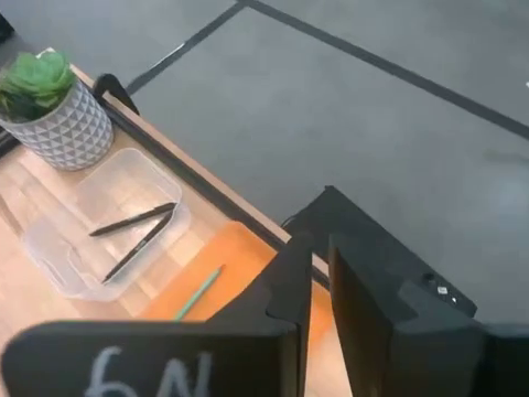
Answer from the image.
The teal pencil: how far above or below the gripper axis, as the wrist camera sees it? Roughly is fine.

9 inches down

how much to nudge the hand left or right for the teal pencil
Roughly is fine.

5 inches left

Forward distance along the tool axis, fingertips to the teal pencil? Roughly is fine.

13 inches

